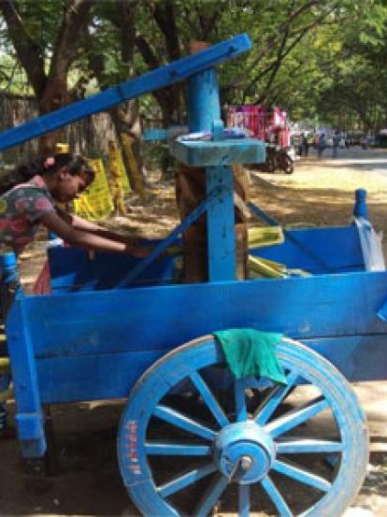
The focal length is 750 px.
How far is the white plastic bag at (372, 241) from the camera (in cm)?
362.3
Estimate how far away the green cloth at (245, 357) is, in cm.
243.2
